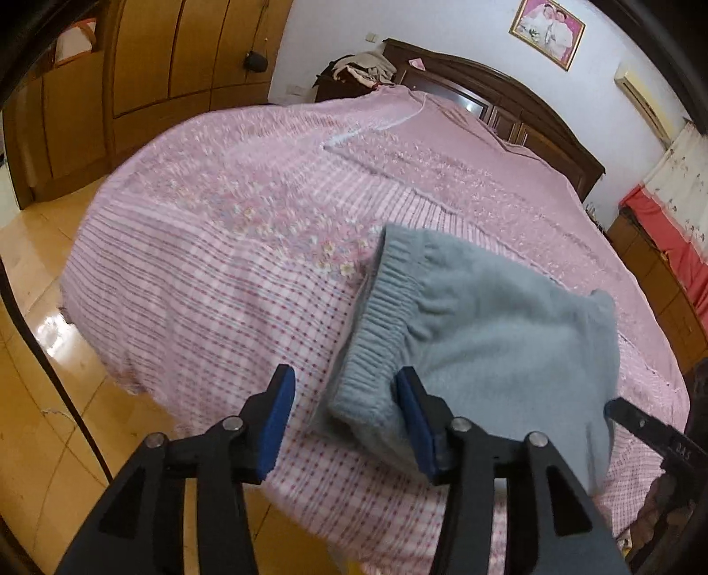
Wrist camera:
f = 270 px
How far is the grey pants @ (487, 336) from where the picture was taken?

The grey pants @ (487, 336) appears at a camera distance of 143 mm.

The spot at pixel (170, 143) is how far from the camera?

Relative to the camera, the spot at pixel (170, 143) sits at a depth of 191 mm.

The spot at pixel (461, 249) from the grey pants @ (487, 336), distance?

The straight-line distance between the spot at pixel (461, 249) and the grey pants @ (487, 336) is 58 mm.

